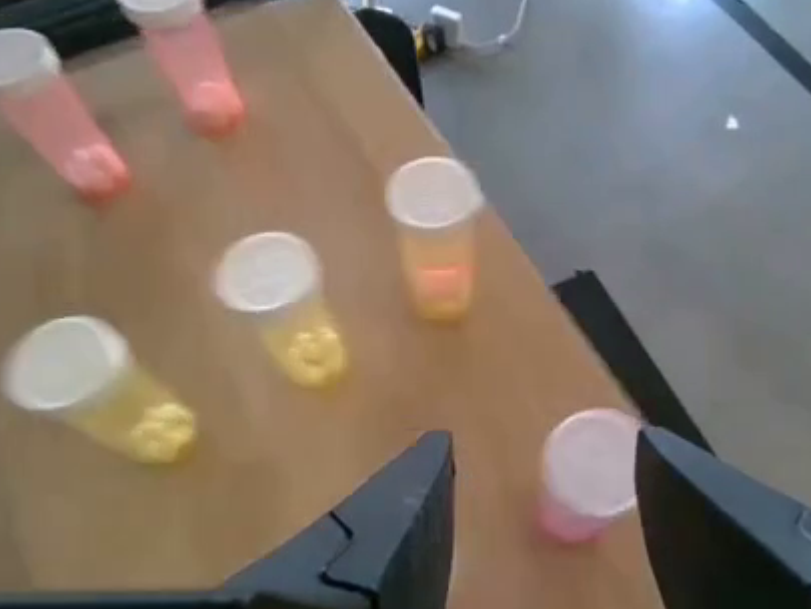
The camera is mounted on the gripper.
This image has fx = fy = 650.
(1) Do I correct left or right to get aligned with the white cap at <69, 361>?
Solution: left
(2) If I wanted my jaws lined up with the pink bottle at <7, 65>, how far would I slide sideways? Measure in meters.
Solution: 0.171 meters left
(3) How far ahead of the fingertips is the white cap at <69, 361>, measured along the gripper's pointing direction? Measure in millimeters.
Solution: 60 millimeters
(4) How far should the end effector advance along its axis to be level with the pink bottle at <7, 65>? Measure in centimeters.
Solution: 13.2 centimeters
